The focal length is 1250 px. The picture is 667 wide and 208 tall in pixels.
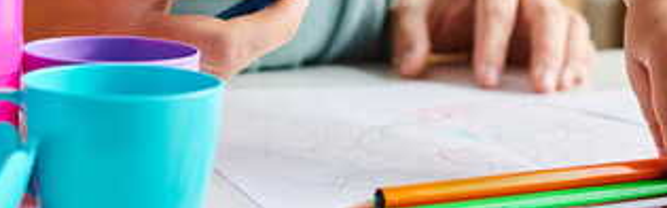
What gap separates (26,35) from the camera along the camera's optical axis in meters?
0.65

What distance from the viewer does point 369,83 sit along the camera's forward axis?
89 centimetres

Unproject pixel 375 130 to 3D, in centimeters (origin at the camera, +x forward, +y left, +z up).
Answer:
(72, -2, -2)

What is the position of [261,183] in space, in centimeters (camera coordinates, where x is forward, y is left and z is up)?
(59, 3, -4)

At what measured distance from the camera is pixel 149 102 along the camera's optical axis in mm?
438

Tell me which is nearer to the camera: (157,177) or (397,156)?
(157,177)

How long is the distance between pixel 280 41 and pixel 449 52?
388mm

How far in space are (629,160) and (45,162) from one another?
1.04ft

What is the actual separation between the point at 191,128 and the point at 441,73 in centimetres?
50

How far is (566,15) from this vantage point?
93cm

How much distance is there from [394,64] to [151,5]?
387 mm

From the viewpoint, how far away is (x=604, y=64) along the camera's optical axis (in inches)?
39.1

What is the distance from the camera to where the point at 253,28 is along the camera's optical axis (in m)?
0.62

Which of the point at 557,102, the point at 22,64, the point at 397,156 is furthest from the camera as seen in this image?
the point at 557,102

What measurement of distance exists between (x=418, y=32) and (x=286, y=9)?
322 millimetres

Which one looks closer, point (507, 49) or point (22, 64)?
point (22, 64)

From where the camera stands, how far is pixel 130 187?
1.47 ft

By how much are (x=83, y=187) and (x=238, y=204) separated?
116mm

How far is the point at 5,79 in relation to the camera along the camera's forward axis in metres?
0.54

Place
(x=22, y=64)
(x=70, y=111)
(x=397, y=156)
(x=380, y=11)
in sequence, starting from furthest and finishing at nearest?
(x=380, y=11) → (x=397, y=156) → (x=22, y=64) → (x=70, y=111)

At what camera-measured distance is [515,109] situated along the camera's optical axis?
0.80 m

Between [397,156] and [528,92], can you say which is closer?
[397,156]

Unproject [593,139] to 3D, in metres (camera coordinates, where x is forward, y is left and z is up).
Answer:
(0.71, -0.15, -0.02)
